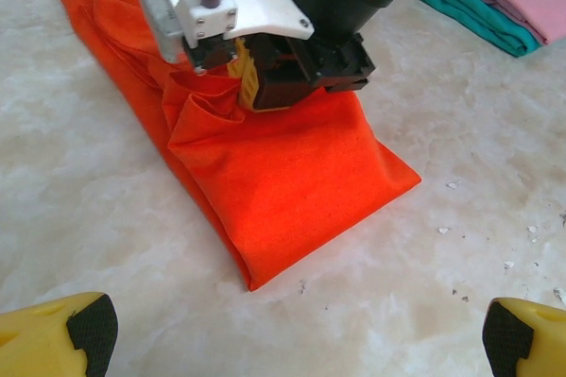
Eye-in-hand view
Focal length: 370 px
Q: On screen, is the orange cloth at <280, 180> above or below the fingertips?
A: In the image, the orange cloth at <280, 180> is above the fingertips.
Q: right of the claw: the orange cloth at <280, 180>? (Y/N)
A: N
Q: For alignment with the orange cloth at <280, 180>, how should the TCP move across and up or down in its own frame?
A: The gripper should go 1.3 cm left and 4.0 cm down.
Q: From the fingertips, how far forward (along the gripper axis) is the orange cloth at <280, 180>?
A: Around 15.7 cm forward.
